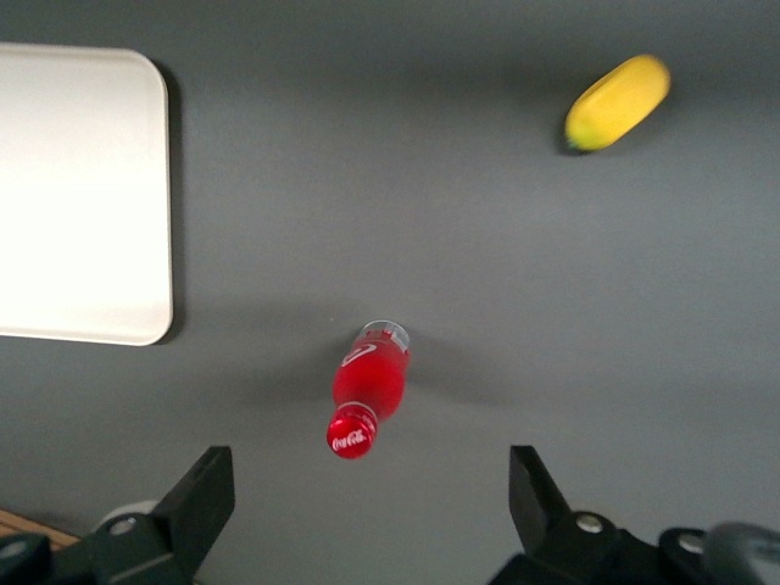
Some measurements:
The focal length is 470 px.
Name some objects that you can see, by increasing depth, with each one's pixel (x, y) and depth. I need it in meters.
1. red coca-cola bottle: [368, 384], 0.305 m
2. yellow banana: [617, 102], 0.356 m
3. white tray: [85, 248], 0.438 m

